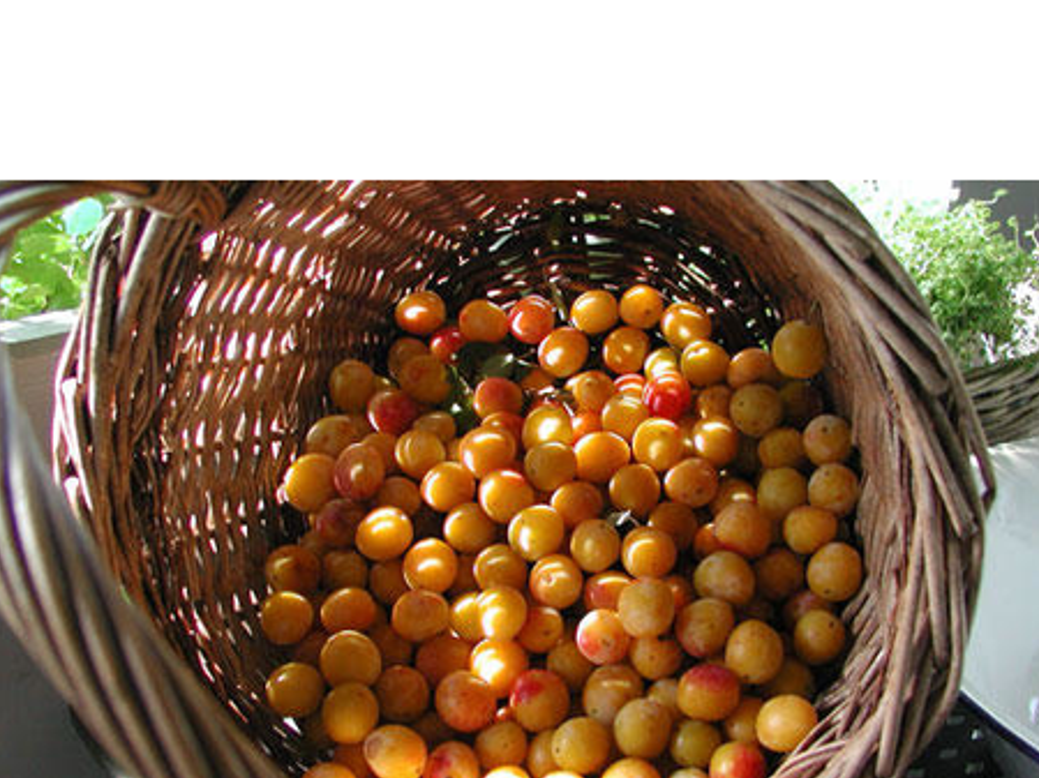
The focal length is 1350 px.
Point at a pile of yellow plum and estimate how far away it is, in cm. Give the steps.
Position in the image: (566, 552)
Opposite edges: (262, 631), (857, 479)
Size in pixels = sqrt((857 - 262)^2 + (631 - 479)^2) = 614 px
Physical size: about 31.5 cm
Depth = focal length * physical size / size in pixels = 1350 * 31.5 / 614 = 69.3 cm
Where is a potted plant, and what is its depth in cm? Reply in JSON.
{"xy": [991, 310], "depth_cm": 86.3}
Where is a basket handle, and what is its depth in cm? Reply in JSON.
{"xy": [38, 509], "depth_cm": 43.6}
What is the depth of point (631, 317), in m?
0.791
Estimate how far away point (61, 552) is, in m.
0.439
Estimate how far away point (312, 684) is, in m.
0.647
